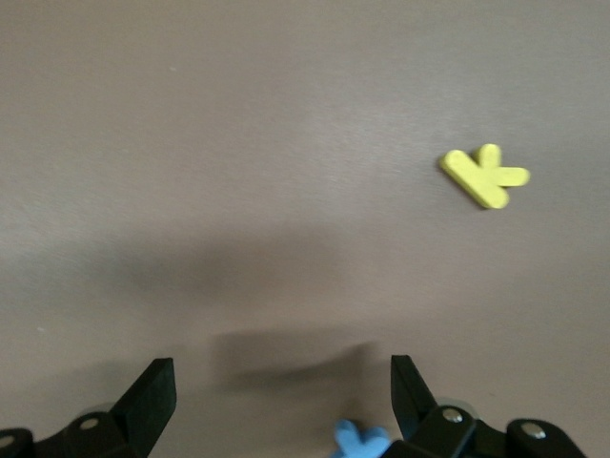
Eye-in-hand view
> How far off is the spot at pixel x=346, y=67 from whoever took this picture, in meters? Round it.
about 0.16 meters
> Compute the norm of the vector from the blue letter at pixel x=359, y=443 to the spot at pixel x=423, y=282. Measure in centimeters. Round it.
about 8 centimeters
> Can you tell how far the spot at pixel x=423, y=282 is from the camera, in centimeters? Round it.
about 17 centimeters
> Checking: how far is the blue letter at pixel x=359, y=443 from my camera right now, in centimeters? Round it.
about 17 centimeters
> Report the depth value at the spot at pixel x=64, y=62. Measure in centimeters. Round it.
about 16 centimeters
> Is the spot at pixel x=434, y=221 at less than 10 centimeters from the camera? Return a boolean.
false
